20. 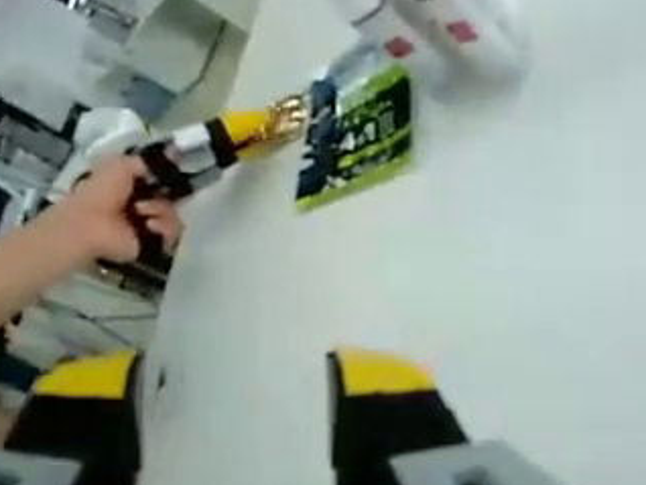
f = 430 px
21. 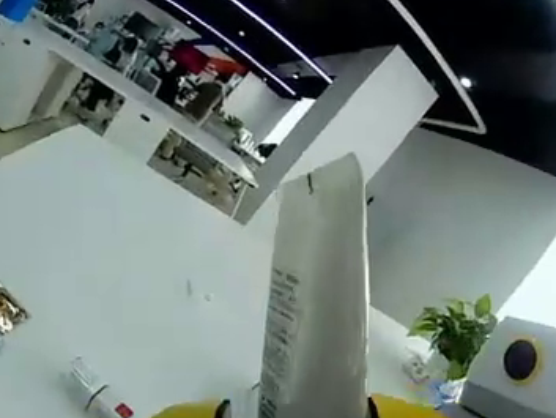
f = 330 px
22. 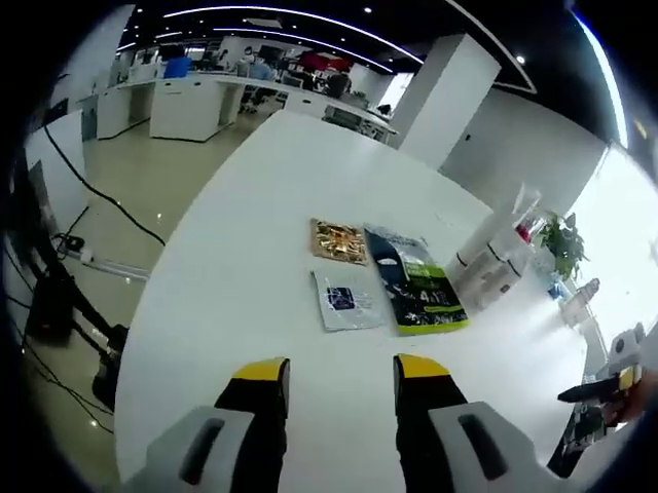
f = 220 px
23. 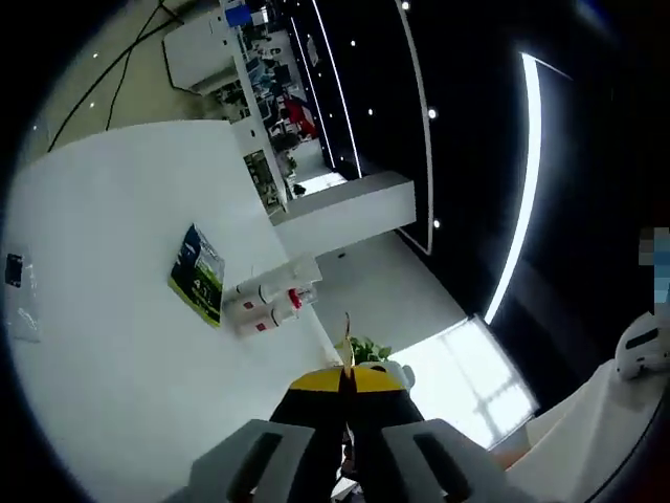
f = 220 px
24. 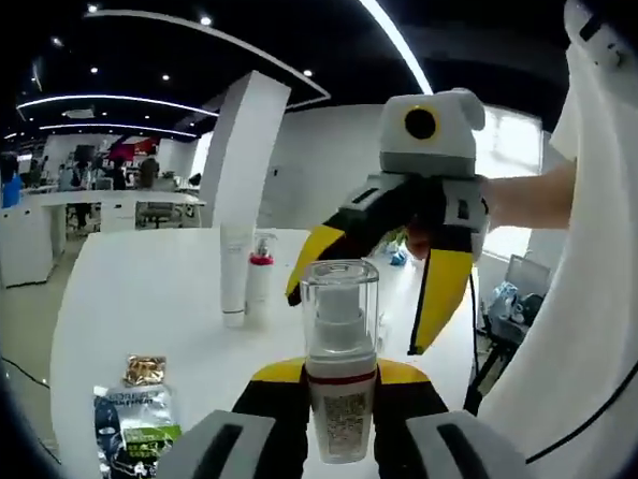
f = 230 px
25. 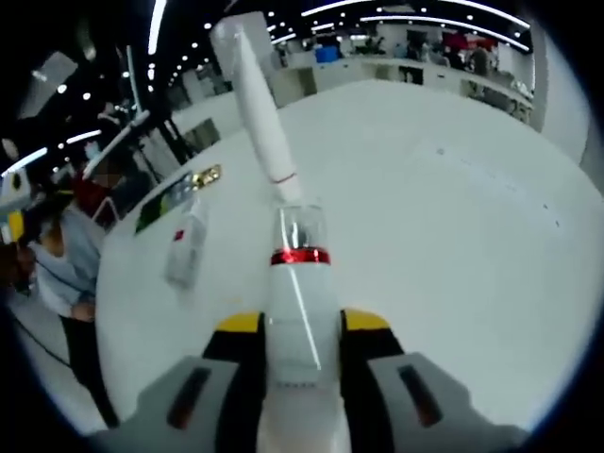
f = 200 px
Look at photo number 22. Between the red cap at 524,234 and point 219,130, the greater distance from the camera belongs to point 219,130.
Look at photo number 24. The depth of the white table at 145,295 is 363 millimeters.
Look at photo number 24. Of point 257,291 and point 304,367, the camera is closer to point 304,367.
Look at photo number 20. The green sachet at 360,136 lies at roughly 316 millimeters from the camera.
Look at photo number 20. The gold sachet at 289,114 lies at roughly 410 millimeters from the camera.
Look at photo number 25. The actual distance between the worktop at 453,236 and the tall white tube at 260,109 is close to 208 millimeters.
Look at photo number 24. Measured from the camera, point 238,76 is 2738 millimeters away.
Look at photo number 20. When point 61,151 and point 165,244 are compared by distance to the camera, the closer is point 165,244.
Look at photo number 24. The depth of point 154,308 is 335 millimeters.
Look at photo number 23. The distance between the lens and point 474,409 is 1858 millimeters.
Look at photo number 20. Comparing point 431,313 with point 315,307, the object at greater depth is point 315,307.
